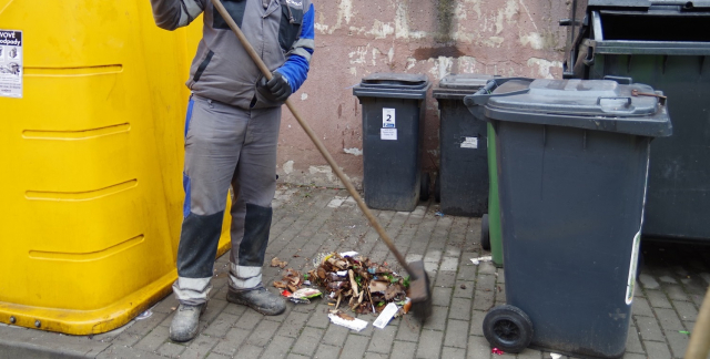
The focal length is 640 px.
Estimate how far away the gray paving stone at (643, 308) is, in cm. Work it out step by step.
Opposite edges: (631, 310), (651, 310)
Actual size ≈ 12.1 cm
Size in the image = 651 - 631 = 20 px
Distance = focal length · actual size / size in the image = 640 · 12.1 / 20 = 387.2 cm
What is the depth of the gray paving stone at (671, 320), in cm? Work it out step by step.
Opposite edges: (654, 309), (685, 328)
Actual size ≈ 20.8 cm
Size in the image = √((685 - 654)² + (328 - 309)²) = 36 px
Distance = focal length · actual size / size in the image = 640 · 20.8 / 36 = 369.8 cm
